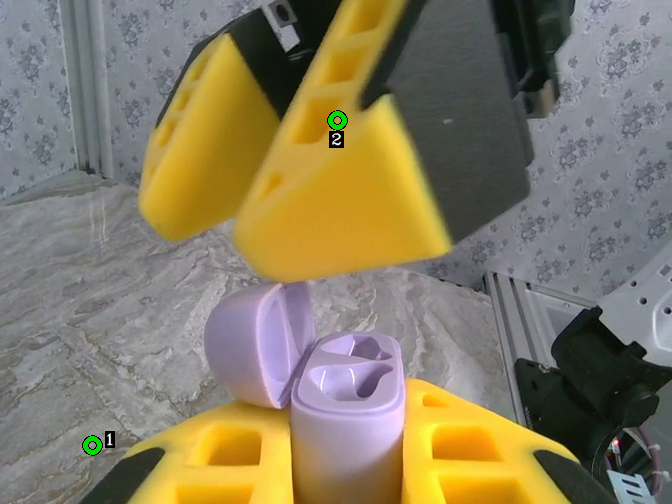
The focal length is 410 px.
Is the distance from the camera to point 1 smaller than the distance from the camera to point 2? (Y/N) N
